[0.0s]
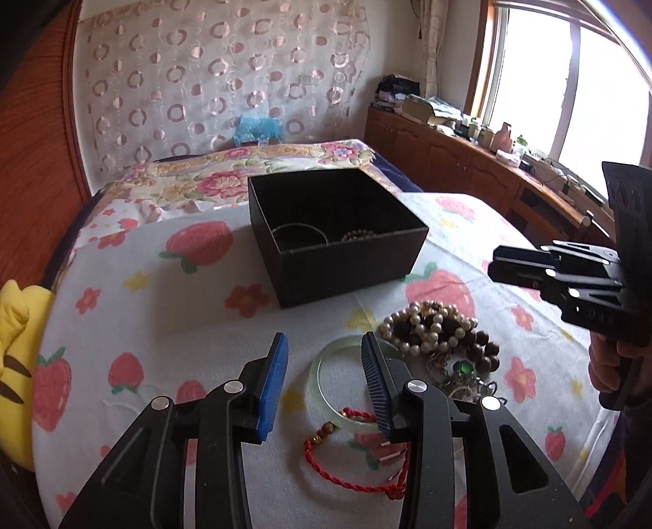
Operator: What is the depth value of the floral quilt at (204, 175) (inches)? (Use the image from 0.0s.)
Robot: Around 38.5 inches.
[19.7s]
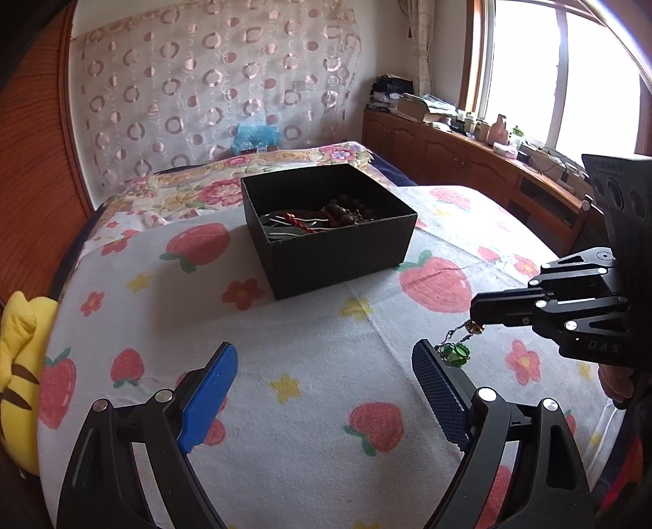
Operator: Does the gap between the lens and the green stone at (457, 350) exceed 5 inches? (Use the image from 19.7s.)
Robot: Yes.
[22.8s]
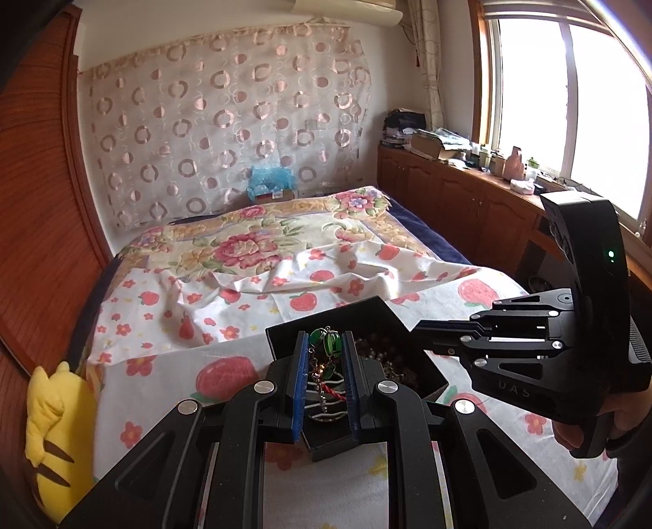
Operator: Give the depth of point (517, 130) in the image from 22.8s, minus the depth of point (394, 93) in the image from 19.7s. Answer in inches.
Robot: -15.9 inches.
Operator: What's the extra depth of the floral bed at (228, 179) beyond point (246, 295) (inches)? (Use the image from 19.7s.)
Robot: Around 33.2 inches.
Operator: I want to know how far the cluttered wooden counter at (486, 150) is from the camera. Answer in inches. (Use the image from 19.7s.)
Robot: Around 41.1 inches.
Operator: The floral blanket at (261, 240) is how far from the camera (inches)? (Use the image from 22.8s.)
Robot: Around 41.4 inches.
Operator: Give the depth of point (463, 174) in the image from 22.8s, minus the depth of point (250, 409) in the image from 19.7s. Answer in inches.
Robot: 45.1 inches.
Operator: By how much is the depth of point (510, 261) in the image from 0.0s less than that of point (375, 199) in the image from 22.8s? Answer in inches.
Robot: 46.3 inches.
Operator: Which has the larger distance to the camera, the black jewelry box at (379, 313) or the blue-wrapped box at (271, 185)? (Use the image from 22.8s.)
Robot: The blue-wrapped box.
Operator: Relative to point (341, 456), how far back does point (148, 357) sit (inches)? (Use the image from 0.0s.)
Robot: Around 1.0 inches.
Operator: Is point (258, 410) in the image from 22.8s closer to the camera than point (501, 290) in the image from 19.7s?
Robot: Yes.
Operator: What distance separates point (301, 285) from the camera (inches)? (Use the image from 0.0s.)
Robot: Around 7.0 inches.
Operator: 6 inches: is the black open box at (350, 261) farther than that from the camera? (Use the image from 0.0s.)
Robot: Yes.
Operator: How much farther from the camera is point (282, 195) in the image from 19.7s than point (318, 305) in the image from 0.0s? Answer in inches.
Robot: 2.5 inches.
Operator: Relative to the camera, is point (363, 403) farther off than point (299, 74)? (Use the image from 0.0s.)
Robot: No.
